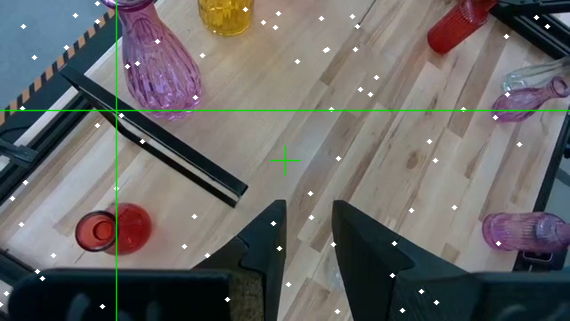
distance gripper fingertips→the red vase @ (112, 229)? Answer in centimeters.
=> ~29.1 centimetres.
